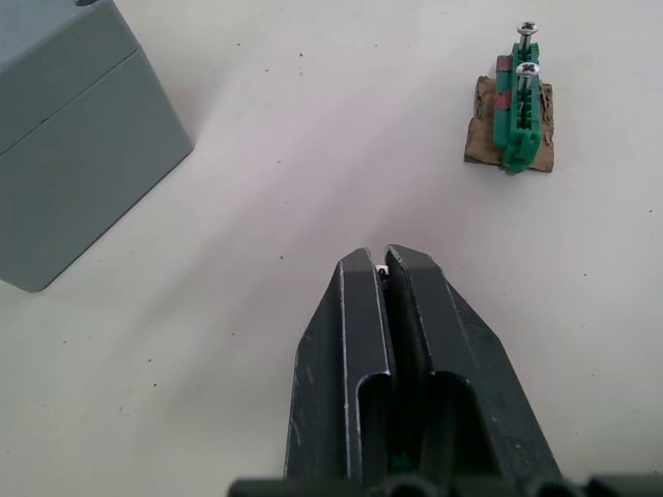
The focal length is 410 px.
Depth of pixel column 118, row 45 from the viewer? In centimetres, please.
10.7 cm

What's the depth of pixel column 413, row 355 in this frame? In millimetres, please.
63 mm

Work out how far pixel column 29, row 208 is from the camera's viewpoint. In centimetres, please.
11.1 cm

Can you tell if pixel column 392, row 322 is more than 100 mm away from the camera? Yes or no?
no

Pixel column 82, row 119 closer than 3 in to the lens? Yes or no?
no

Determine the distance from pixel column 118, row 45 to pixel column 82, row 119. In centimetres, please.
2.3 cm

